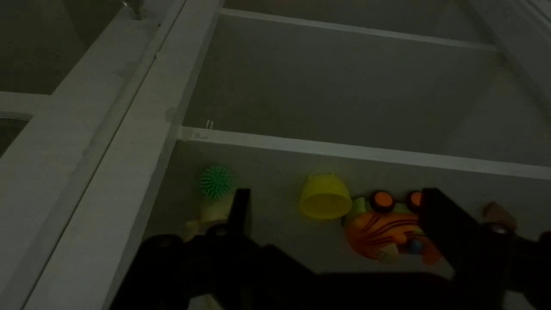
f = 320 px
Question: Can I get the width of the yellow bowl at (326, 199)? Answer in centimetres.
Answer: I'd say 5.5 cm.

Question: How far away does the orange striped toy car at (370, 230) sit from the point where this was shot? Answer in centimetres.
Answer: Maybe 36.7 cm.

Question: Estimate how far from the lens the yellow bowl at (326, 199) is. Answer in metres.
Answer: Around 0.348 m.

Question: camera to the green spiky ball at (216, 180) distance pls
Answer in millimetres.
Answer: Looks like 349 mm.

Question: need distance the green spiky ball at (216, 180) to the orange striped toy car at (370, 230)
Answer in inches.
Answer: Estimated: 7.3 in.

